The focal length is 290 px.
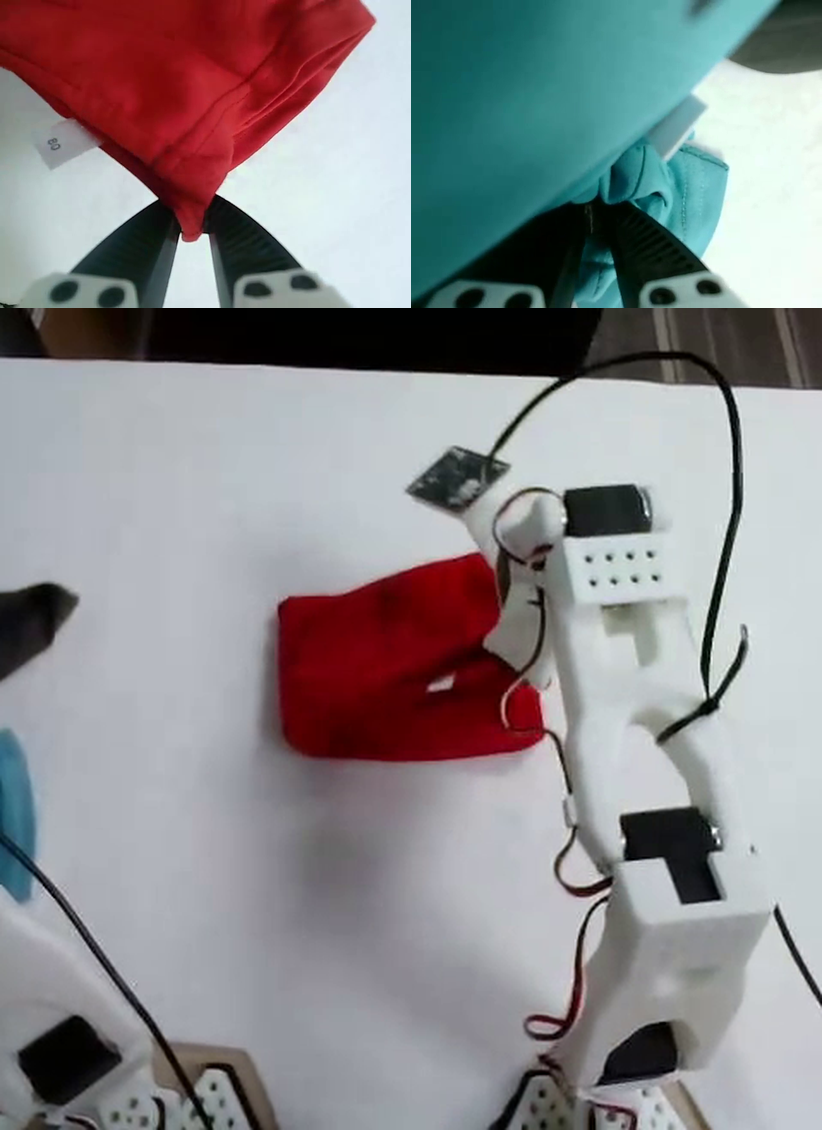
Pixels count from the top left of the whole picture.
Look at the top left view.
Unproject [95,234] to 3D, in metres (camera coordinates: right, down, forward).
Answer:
(-0.085, 0.058, 0.212)

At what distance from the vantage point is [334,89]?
182 mm

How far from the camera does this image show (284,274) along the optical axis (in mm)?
79

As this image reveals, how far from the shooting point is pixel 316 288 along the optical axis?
0.07m

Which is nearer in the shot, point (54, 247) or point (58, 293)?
point (58, 293)

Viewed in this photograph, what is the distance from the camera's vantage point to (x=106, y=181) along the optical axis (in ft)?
0.65

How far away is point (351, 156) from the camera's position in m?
0.20

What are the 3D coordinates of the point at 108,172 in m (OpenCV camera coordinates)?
(-0.070, 0.012, 0.196)

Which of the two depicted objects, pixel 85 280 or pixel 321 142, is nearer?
pixel 85 280

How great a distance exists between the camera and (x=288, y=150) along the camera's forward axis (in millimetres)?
196

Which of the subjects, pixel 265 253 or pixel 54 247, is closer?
pixel 265 253

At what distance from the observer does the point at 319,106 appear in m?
0.19

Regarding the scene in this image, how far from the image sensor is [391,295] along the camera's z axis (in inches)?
9.66

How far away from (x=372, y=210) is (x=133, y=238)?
0.611ft

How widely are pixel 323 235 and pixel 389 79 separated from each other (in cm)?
11.8

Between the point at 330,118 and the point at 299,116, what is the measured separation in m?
0.02

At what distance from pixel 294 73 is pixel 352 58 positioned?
4.6 cm
